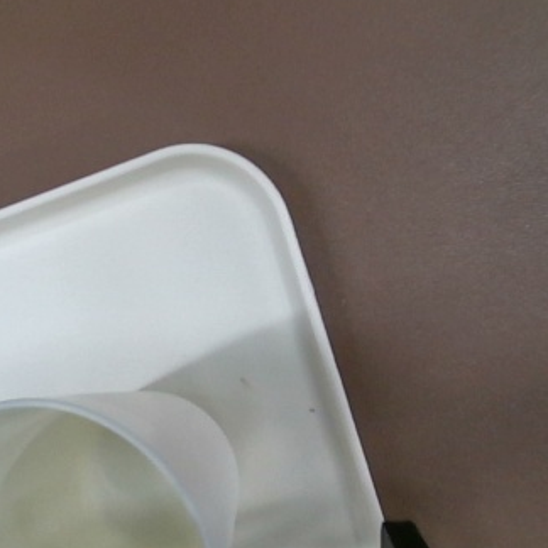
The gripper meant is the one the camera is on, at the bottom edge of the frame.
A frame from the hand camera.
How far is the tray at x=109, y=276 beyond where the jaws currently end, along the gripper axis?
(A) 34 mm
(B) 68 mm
(B) 68 mm
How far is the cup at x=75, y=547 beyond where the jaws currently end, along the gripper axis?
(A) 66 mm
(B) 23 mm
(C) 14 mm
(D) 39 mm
(D) 39 mm
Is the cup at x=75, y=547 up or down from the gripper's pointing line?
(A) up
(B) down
(B) down
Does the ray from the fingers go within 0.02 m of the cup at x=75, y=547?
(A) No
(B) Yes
(A) No
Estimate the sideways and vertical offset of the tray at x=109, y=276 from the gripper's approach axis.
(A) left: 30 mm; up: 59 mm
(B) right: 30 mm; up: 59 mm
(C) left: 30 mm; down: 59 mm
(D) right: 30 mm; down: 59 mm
(A) left: 30 mm; up: 59 mm
